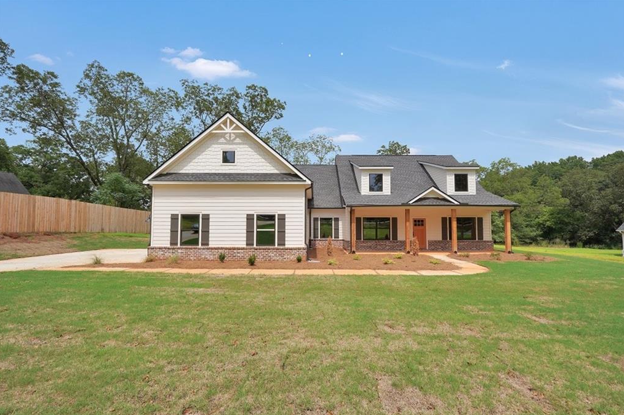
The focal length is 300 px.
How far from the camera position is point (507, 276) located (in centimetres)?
1081

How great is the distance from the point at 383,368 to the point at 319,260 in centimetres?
1145

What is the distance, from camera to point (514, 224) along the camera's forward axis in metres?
39.8

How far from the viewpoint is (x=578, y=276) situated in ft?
35.6

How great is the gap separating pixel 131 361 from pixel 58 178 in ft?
158

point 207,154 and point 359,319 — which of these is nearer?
point 359,319

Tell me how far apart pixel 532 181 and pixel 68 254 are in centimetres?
6710

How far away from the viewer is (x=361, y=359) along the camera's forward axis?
415 centimetres

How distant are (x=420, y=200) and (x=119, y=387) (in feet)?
62.8

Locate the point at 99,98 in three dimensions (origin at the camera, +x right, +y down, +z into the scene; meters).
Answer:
(-25.83, -13.31, 37.06)

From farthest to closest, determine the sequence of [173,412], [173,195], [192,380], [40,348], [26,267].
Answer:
[173,195], [26,267], [40,348], [192,380], [173,412]

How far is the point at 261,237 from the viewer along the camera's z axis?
49.3 feet

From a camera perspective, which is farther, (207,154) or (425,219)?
(425,219)

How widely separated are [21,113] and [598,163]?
325 ft

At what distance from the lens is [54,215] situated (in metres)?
21.8

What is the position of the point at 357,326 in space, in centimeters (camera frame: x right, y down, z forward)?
(81, 211, 539)

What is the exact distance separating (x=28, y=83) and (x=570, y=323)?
47.7 meters

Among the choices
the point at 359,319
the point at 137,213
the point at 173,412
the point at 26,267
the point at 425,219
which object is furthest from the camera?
the point at 137,213

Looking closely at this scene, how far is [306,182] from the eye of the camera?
1480cm

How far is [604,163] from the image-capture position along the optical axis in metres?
61.1

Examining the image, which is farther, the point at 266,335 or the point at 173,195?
the point at 173,195

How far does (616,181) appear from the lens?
43.2 m

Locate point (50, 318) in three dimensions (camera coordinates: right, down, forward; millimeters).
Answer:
(-4819, 2055, 5635)
